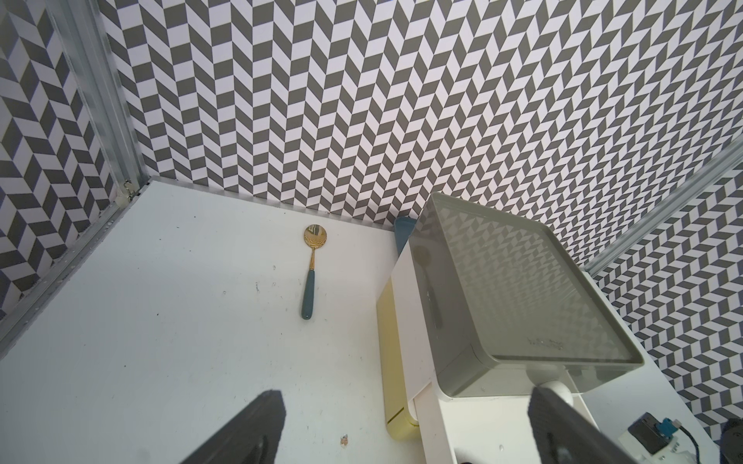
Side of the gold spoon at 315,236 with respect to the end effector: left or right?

left

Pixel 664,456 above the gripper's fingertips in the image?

no

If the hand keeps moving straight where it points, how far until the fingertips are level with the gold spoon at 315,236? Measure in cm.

37.9

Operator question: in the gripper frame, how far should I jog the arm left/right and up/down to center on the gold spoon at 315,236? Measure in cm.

left 14.6, down 11.3

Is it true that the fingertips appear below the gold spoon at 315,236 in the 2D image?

yes

